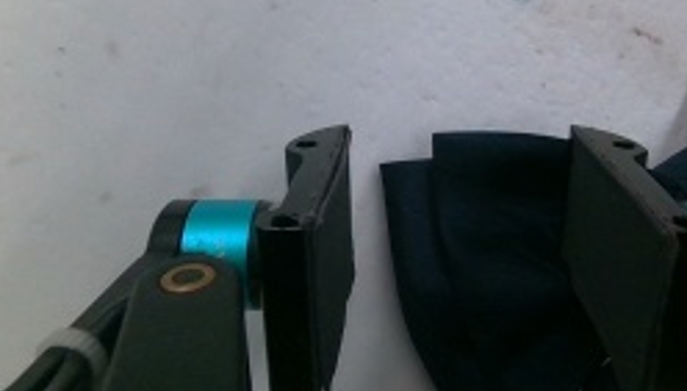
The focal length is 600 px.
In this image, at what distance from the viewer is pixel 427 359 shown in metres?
0.114

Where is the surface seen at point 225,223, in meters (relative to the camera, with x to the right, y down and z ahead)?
(-0.015, 0.003, 0.078)

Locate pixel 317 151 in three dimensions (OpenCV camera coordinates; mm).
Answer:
(-4, -7, 89)

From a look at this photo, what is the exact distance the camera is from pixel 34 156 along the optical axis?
0.379ft

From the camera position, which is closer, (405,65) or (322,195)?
(322,195)

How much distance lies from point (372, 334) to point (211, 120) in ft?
0.165

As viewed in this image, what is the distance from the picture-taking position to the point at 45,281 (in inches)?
4.53

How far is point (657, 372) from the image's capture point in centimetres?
6.8

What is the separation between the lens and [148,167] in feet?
0.379

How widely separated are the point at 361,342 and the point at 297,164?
0.042 m

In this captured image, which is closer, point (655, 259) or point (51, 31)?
point (655, 259)

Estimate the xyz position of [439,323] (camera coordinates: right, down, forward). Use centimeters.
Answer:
(1.8, 2.4, 11.4)

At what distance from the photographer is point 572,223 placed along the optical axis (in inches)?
3.67

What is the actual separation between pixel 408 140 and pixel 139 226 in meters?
0.052

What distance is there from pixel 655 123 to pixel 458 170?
4.2 cm

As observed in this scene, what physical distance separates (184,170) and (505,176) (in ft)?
0.194

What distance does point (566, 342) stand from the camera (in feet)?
0.349

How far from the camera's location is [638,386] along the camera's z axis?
71 mm

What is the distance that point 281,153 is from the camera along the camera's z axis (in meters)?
0.115

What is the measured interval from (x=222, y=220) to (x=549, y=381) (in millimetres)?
72
